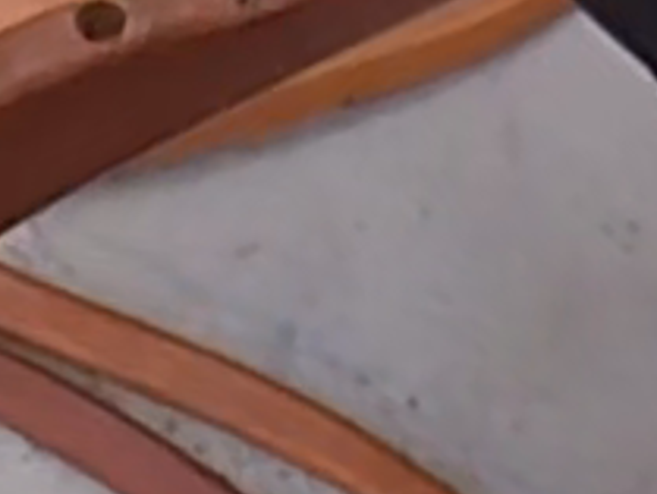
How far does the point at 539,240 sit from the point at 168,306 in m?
0.15

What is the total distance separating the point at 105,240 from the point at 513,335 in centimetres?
17.0

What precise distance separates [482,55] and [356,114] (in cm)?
5.6

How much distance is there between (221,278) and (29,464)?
0.11 metres

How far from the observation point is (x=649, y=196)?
0.85 metres

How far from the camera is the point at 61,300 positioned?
2.625 ft

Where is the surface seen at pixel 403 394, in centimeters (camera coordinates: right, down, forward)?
(3.0, 5.9, 81.4)

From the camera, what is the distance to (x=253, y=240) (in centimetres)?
82.4

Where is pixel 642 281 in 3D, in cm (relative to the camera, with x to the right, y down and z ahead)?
(12.6, 1.4, 83.7)

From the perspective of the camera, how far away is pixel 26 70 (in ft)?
2.07

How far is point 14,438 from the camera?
785 mm

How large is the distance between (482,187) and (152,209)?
13.7cm

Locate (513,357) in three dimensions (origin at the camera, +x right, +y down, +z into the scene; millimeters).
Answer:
(74, 45, 823)

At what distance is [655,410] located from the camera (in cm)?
82.1

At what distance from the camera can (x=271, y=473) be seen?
788mm

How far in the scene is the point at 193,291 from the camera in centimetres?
81.3

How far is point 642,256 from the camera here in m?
0.84

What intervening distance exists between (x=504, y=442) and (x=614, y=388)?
0.162 feet
